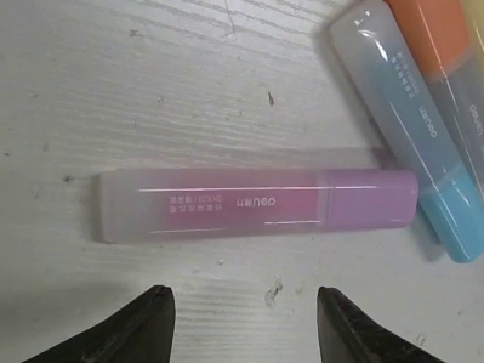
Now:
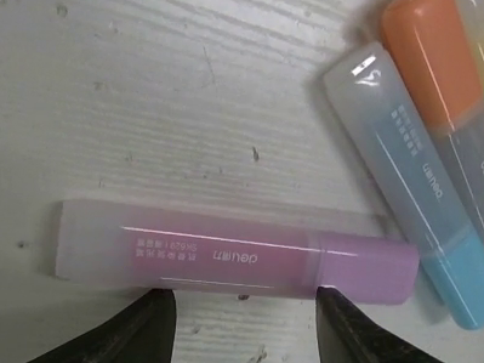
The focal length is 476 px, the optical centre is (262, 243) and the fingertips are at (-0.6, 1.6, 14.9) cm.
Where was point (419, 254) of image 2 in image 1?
[416, 189]
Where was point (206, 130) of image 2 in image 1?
[227, 76]
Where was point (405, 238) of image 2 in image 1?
[402, 170]
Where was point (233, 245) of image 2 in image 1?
[253, 192]
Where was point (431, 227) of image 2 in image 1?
[426, 165]
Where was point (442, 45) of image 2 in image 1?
out of view
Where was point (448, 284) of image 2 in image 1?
[442, 220]
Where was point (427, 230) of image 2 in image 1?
[423, 167]
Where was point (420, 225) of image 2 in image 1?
[416, 163]
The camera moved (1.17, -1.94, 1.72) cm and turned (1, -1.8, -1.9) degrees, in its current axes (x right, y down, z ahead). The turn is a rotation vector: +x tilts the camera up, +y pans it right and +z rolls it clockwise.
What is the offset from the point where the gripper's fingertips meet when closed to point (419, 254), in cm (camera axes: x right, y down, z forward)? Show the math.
Match in image 1: (416, 189)
Lens distortion: small
Without the rotation = (416, 189) rotated by (-1, 1.8, 1.9) degrees = (434, 202)
Disparity in y = 202 - 254 = -52 px
Pixels from centre = 202 - 243 = -41 px
Depth = (focal length * move down - pixels from centre * move ahead) / disparity = (476 * (-1.94) - (-41) * 1.72) / (-52) = (-923.44 - (-70.52)) / (-52) = -852.92 / (-52) = 16.4 cm
Right of the camera = (x - centre x) * depth / focal length = (419 - 262) * 16.4 / 476 = 5.4 cm
Down from the camera = (y - centre y) * depth / focal length = (254 - 243) * 16.4 / 476 = 0.4 cm
Offset = (right, down, depth) - fingertips = (5.4, 0.4, 16.4) - (-0.6, 1.6, 14.9) = (6.0, -1.2, 1.5) cm
Between the fingers? no
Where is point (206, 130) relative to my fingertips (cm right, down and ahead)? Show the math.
Match in image 1: (227, 76)
Lens distortion: small
Without the rotation = (227, 76) rotated by (-1, 1.8, 1.9) degrees = (248, 85)
Disparity in y = 85 - 130 = -45 px
Pixels from centre = 85 - 243 = -158 px
Depth = (focal length * move down - pixels from centre * move ahead) / disparity = (476 * (-1.94) - (-158) * 1.72) / (-45) = (-923.44 - (-271.76)) / (-45) = -651.68 / (-45) = 14.5 cm
Right of the camera = (x - centre x) * depth / focal length = (206 - 262) * 14.5 / 476 = -1.7 cm
Down from the camera = (y - centre y) * depth / focal length = (130 - 243) * 14.5 / 476 = -3.4 cm
Offset = (right, down, depth) - fingertips = (-1.7, -3.4, 14.5) - (-0.6, 1.6, 14.9) = (-1.1, -5.0, -0.4) cm
Between the fingers? no
